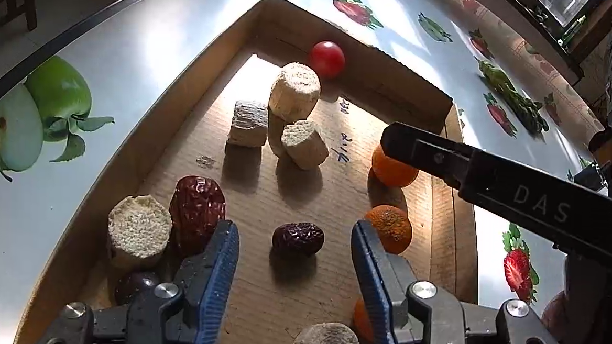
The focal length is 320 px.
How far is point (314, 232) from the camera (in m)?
0.164
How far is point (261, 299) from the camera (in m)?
0.148
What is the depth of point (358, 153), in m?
0.236
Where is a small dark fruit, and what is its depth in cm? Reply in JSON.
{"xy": [301, 239], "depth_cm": 15.9}
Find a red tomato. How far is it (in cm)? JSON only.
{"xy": [327, 59], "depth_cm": 25.7}
